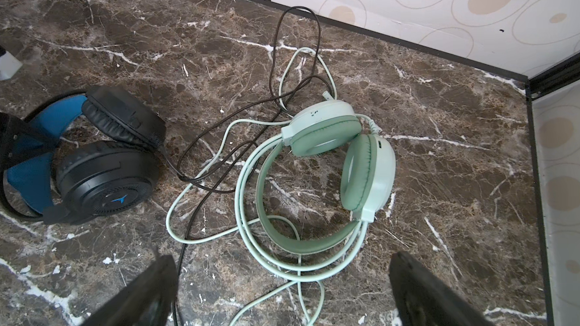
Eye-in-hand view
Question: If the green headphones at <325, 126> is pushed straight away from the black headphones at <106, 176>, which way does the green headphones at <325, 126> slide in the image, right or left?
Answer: right

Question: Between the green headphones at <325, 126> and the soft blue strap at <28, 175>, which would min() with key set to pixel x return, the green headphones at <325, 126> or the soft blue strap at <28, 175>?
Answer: the soft blue strap

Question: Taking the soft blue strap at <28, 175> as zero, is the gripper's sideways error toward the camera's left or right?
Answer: right

